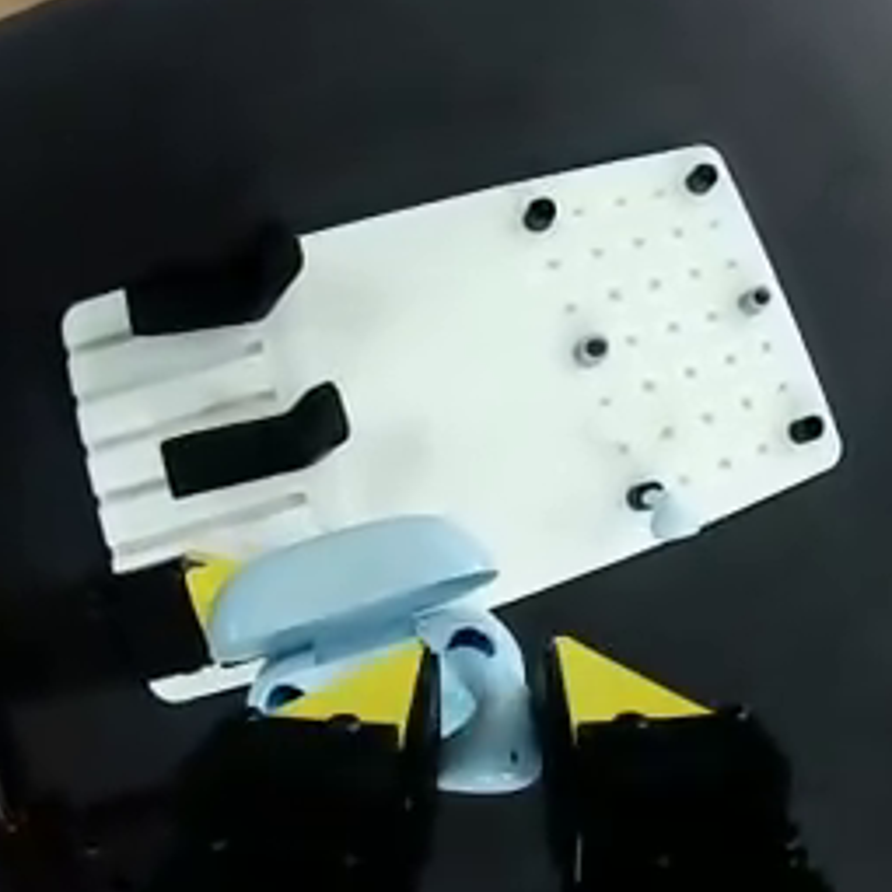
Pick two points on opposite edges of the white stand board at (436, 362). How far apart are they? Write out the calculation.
True size ~ 15.7 cm
Opposite edges: (394, 215), (505, 602)
Apparent size = sqrt((505 - 394)**2 + (602 - 215)**2) = 403 px
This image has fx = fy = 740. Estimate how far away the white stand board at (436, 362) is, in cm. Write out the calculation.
Depth = focal length * true size / apparent size = 740 * 15.7 / 403 = 28.8 cm
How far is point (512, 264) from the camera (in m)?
0.29
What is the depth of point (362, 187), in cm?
29.9
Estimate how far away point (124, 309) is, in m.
0.26
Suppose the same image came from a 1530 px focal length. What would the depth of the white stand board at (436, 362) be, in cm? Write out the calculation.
Depth = focal length * true size / apparent size = 1530 * 15.7 / 403 = 59.6 cm
